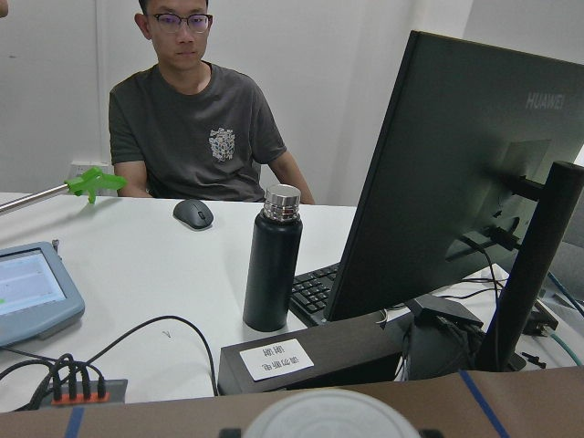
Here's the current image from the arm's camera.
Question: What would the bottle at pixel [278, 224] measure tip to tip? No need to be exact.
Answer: Approx. 229 mm

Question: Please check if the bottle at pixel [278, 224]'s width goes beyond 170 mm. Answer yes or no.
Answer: No

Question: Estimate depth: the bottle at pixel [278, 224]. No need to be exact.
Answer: Approx. 584 mm

